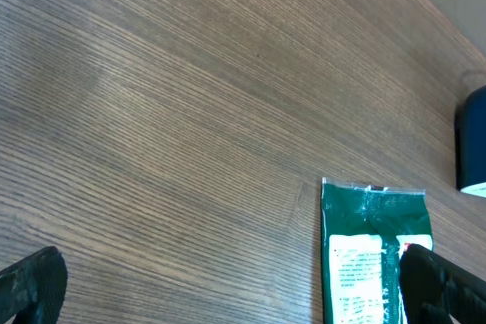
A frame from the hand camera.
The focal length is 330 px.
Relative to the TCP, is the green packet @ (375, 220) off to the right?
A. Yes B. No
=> A
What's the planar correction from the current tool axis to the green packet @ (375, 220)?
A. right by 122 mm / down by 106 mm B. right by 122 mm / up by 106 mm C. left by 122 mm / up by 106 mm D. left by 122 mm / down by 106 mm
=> A
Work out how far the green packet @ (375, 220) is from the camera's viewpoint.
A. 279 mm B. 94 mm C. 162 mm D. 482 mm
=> A
